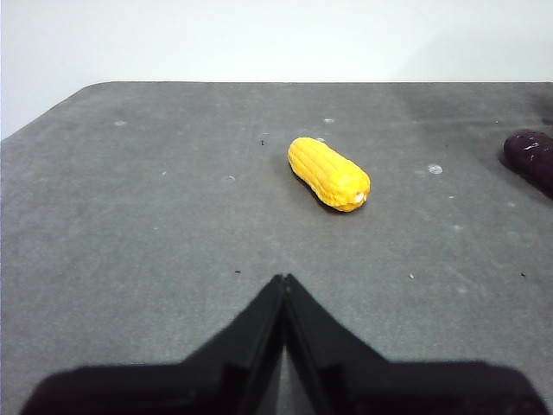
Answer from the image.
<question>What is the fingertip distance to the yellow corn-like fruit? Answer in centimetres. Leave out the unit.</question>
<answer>24.5</answer>
